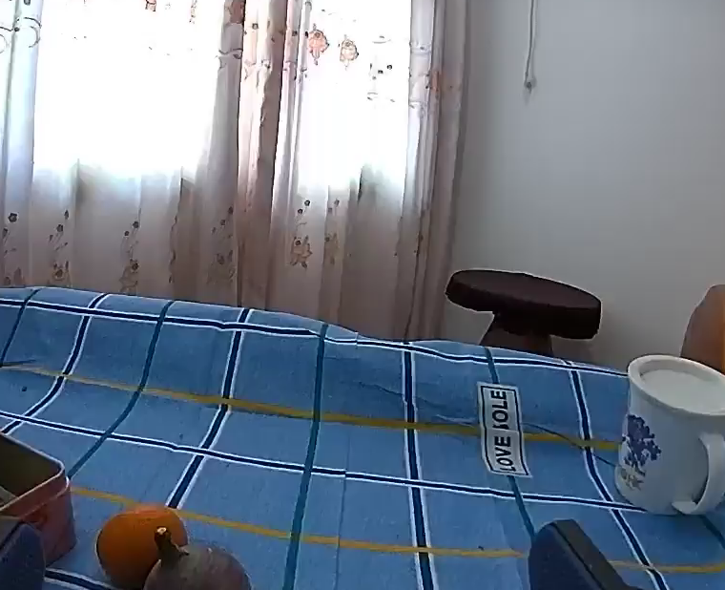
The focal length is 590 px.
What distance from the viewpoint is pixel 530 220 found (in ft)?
8.350

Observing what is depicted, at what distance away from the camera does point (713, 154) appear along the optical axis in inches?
82.06

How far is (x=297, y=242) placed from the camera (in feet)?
6.136

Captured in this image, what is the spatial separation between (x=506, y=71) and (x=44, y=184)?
208.2 cm

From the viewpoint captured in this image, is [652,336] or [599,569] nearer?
[599,569]

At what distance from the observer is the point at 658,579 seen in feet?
0.991

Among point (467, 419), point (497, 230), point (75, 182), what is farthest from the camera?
point (497, 230)

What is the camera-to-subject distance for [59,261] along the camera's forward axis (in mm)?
1215

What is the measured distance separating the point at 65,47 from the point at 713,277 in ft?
7.847

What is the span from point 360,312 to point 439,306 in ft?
1.656

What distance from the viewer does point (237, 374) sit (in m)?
0.491

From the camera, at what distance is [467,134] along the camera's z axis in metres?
2.641

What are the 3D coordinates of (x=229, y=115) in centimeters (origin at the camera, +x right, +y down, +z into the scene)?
(-34.0, -48.2, 147.5)

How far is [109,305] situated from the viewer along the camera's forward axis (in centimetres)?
53.6

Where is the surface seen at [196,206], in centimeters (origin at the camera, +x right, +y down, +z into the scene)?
(-44.0, -24.3, 152.6)

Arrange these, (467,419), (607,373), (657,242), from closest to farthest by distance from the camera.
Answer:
1. (467,419)
2. (607,373)
3. (657,242)

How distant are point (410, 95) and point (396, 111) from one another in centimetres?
10.4

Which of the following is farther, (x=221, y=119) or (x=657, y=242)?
(x=657, y=242)

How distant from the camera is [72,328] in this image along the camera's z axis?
51.3cm

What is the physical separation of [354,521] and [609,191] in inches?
92.72

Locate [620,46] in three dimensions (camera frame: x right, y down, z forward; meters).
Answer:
(1.147, -1.093, 2.223)

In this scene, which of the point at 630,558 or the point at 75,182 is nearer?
the point at 630,558

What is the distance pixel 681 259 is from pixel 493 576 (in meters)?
2.319
